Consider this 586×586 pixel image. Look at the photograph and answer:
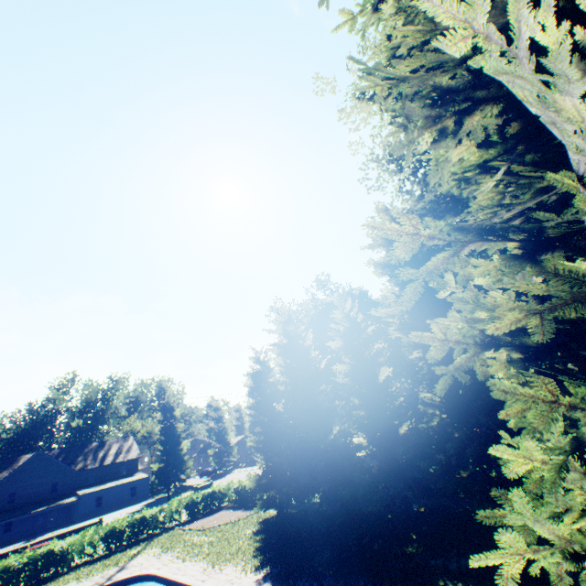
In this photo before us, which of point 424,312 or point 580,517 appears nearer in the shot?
point 580,517

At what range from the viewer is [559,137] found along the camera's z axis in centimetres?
289

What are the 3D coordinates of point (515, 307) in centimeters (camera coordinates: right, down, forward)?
(277, 18, 365)

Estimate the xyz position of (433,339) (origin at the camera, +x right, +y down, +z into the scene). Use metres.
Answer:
(2.96, 0.97, 6.17)

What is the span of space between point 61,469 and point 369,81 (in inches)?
2644

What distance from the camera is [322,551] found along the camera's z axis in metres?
13.3

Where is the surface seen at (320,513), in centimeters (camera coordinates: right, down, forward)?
(179, 1412, 1878)

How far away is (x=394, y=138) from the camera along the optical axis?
1123 cm

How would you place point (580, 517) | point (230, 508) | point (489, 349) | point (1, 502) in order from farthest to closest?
point (1, 502) → point (230, 508) → point (489, 349) → point (580, 517)

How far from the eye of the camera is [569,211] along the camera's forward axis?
4.14 metres

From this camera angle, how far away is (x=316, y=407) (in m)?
19.9

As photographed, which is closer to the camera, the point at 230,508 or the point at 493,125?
the point at 493,125

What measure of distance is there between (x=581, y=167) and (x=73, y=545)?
32437 millimetres

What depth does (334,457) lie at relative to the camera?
59.3ft

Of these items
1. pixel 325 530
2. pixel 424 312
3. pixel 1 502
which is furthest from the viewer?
pixel 1 502

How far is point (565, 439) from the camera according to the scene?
127 inches

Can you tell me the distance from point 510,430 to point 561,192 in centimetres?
1009

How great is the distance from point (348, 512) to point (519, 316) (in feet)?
61.8

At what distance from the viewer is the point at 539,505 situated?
4695 millimetres

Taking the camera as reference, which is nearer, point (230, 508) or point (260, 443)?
point (260, 443)

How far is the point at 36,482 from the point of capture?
45.8 metres

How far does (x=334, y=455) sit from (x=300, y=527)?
4333mm

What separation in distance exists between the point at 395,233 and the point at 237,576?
54.2ft
